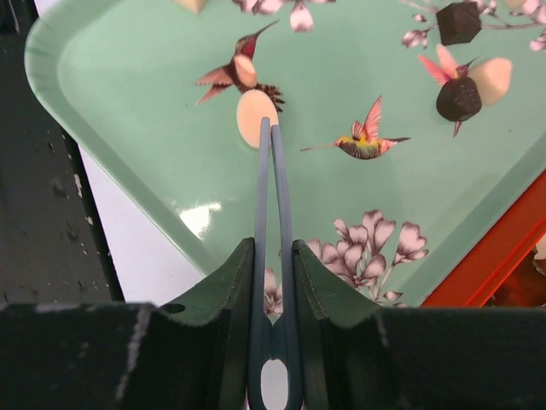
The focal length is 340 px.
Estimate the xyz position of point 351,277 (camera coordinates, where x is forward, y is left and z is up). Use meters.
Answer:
(0.242, -0.054, -0.051)

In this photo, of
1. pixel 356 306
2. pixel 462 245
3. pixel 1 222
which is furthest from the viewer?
pixel 462 245

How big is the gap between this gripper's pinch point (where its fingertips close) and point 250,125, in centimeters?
10.0

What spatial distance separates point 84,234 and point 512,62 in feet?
1.154

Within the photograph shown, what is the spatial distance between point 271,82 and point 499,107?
7.32 inches

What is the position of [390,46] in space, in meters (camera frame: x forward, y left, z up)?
(0.254, -0.087, 0.123)

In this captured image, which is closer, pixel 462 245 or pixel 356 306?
pixel 356 306

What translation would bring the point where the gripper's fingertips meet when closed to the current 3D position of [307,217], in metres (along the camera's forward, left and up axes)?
(0.090, -0.023, 0.009)

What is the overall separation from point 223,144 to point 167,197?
5.3 centimetres

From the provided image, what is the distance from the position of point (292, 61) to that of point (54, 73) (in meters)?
0.160

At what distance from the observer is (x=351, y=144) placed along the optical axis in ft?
0.808

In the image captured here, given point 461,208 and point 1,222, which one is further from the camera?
point 461,208

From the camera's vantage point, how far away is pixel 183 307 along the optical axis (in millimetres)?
75

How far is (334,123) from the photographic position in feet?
0.804

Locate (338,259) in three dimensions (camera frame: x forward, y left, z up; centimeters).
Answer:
(24.2, -4.4, -3.8)

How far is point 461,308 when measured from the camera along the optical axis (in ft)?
0.113

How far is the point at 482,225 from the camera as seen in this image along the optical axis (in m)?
0.248

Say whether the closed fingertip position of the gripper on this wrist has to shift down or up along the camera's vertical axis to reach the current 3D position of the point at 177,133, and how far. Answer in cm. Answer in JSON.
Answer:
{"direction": "up", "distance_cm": 6.7}

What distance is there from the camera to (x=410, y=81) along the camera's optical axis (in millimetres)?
255

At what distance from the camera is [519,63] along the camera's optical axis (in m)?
0.271

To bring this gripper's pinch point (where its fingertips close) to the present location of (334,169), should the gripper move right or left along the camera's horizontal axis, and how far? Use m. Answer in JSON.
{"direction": "right", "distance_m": 0.044}

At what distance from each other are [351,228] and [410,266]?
0.055 metres

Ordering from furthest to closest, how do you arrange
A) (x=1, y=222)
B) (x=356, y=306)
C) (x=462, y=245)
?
(x=462, y=245), (x=1, y=222), (x=356, y=306)

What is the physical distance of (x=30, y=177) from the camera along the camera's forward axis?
0.704ft

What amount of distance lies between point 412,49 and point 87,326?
0.946ft

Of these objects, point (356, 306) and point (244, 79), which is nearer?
point (356, 306)

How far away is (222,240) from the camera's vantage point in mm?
230
